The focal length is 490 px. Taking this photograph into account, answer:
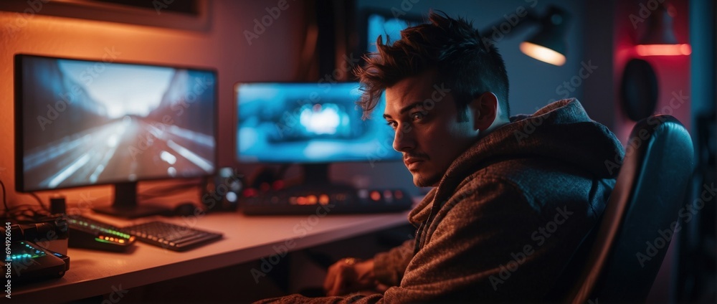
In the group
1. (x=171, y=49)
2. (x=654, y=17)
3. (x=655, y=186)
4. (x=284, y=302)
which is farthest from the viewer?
(x=654, y=17)

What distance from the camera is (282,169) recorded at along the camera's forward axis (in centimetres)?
202

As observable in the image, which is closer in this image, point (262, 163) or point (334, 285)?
point (334, 285)

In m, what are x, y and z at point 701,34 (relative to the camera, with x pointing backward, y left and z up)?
(-2.87, -2.02, 0.70)

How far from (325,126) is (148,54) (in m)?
0.69

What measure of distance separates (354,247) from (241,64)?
93 cm

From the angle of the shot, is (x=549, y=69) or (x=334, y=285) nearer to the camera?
(x=334, y=285)

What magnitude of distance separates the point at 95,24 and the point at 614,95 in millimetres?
2716

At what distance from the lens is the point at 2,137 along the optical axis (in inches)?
58.5

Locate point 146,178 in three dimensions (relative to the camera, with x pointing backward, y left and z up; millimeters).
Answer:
(-1581, 688, -85)

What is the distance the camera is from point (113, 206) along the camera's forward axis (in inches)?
62.2

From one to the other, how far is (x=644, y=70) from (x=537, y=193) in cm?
252

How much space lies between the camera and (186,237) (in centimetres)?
124

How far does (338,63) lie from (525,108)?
1.23m

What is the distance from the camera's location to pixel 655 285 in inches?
105

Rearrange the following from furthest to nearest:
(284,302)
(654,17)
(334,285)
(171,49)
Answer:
(654,17) > (171,49) > (334,285) > (284,302)

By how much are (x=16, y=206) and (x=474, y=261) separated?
142 centimetres

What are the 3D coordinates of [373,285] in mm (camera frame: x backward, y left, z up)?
(-1417, -43, -389)

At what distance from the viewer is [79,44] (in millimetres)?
1616

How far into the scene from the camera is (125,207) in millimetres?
1583

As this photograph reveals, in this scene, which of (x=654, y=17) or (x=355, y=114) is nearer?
(x=355, y=114)

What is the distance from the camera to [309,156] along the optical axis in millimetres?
1875

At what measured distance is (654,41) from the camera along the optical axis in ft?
8.63
